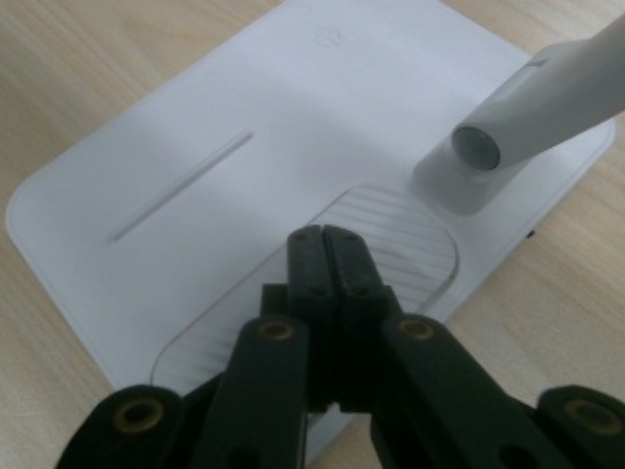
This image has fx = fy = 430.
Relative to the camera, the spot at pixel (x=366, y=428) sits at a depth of 0.11 meters.
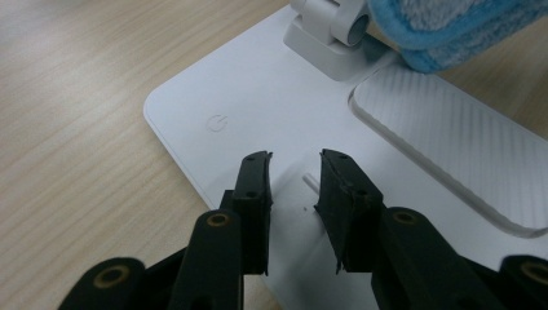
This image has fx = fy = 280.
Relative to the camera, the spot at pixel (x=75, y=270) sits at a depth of 0.12 meters.
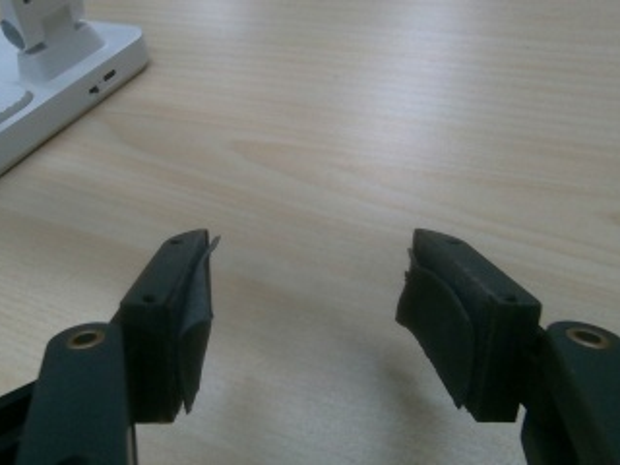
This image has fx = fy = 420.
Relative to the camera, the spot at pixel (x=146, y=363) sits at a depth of 0.07 meters.
